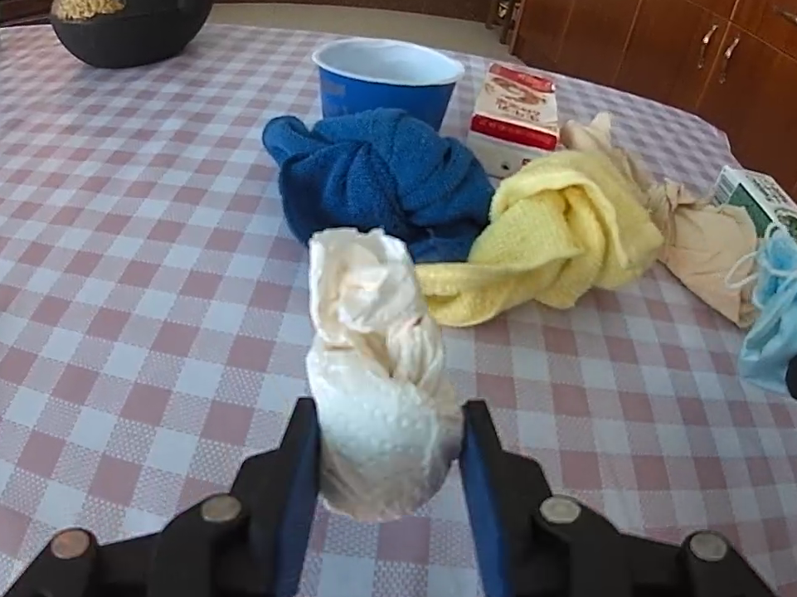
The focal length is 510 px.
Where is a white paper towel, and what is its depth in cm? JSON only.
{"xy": [391, 418], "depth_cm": 10.0}
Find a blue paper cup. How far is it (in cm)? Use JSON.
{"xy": [381, 85], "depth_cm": 24.5}
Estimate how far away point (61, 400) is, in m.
0.144
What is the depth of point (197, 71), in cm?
35.7
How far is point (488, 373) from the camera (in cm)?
18.0
